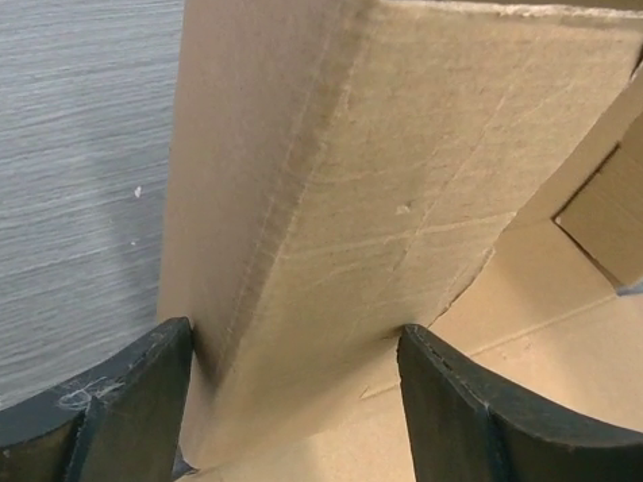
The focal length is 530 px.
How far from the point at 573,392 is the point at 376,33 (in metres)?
0.285

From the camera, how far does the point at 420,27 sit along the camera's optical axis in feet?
0.233

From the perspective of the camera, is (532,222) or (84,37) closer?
(84,37)

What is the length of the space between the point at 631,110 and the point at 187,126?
0.756ft

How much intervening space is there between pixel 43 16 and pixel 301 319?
259 millimetres

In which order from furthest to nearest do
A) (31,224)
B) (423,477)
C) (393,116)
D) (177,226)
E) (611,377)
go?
(611,377)
(31,224)
(177,226)
(423,477)
(393,116)

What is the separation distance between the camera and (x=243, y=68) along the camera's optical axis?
0.097 metres

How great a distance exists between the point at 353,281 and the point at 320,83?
0.054 meters

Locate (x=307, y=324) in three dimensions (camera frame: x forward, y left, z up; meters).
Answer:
(0.126, 0.003, -0.020)

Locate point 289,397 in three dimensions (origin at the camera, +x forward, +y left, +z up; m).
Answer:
(0.162, 0.010, -0.049)

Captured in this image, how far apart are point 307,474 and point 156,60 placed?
0.762 feet

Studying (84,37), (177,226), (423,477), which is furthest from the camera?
(84,37)

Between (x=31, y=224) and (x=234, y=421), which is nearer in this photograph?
(x=234, y=421)

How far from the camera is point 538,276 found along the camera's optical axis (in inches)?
12.57

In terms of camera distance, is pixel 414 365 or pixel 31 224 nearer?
pixel 414 365

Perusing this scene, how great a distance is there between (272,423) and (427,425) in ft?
0.247

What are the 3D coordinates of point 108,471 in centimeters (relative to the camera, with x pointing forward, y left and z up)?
(8.5, 3.6, -3.9)

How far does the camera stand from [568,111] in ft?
0.327

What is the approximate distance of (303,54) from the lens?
0.254ft

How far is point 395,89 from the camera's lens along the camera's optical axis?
0.078m

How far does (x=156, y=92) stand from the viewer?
28.8cm

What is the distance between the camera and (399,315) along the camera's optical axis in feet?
0.474

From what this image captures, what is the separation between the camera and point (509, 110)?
3.64 inches
